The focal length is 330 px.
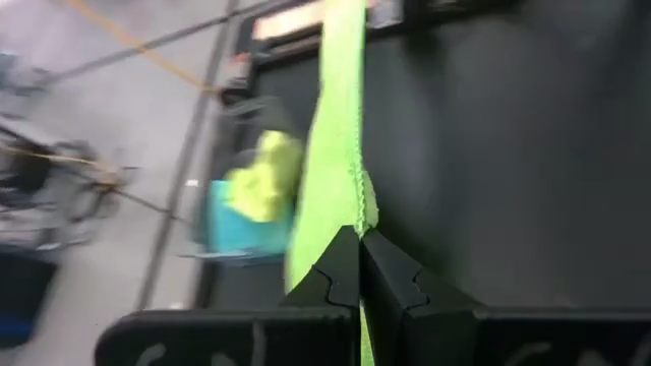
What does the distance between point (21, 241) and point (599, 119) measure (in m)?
2.95

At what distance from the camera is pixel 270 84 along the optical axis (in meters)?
0.70

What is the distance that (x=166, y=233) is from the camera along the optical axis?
1.89m

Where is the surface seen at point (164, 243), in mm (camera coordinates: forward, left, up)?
(1861, 932, -325)

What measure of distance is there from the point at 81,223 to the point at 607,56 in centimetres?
271.1

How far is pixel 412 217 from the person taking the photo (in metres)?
0.46

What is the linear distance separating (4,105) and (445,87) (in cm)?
346.5

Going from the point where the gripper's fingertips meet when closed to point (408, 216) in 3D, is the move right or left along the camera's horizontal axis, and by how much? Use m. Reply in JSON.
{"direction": "right", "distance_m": 0.103}

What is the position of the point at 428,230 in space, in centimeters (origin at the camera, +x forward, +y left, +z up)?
(44.9, -13.7, -6.0)

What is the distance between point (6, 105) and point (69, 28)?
1107 millimetres

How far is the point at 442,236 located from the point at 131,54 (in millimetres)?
3277

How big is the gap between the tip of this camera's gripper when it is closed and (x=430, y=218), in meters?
0.37

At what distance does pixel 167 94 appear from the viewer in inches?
94.64

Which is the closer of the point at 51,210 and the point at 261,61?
the point at 261,61

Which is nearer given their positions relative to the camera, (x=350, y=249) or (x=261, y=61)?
(x=350, y=249)

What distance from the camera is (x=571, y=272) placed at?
377 mm

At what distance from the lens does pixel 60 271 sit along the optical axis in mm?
2065

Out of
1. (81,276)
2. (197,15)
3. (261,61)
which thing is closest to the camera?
(261,61)

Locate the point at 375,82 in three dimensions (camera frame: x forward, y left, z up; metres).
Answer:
(0.592, -0.086, 0.186)

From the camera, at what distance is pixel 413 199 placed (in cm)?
47.4

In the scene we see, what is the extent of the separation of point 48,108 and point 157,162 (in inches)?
66.50

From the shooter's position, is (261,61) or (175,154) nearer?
(261,61)

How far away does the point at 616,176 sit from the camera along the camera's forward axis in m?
0.40

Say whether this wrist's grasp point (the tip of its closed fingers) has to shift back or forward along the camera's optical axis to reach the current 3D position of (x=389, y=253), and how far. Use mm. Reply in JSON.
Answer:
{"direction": "back", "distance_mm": 26}

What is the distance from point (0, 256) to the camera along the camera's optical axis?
185.0 centimetres

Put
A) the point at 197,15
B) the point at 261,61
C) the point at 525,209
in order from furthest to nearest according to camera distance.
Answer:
the point at 197,15, the point at 261,61, the point at 525,209

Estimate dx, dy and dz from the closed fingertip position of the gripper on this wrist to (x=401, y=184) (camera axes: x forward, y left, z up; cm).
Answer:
(38.1, -9.8, 2.2)
